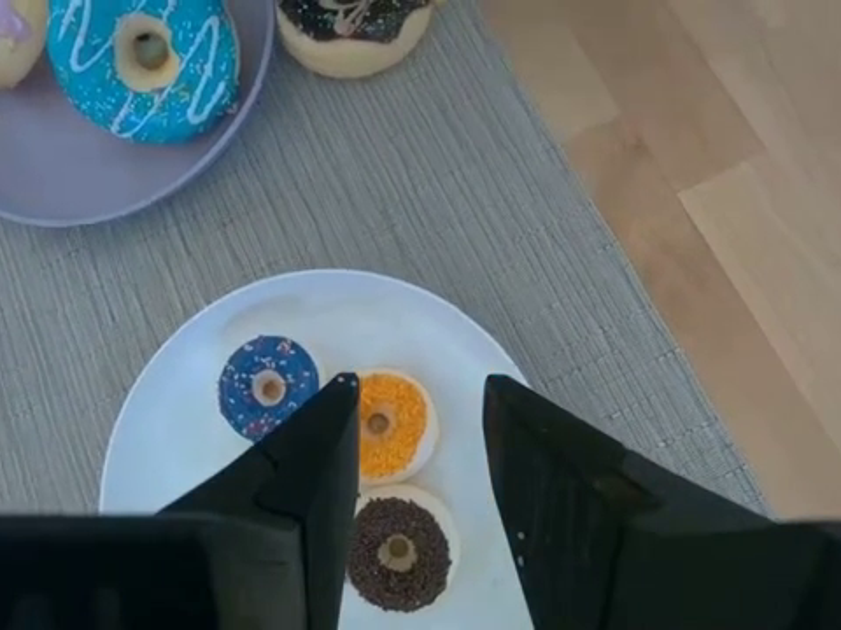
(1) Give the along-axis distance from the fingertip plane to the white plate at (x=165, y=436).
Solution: 12.8 cm
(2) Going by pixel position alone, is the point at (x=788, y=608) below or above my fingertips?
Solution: Below
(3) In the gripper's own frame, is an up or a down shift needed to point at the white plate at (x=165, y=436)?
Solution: Down
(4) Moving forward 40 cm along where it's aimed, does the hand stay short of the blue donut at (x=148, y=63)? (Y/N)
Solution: N
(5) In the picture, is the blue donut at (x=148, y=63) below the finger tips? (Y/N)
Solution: N
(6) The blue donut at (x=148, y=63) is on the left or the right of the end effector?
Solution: Left
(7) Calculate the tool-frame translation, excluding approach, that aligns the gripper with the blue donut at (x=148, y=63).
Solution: Left by 11.7 cm and up by 7.4 cm
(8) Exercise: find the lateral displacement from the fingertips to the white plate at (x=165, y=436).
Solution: Left by 10.7 cm
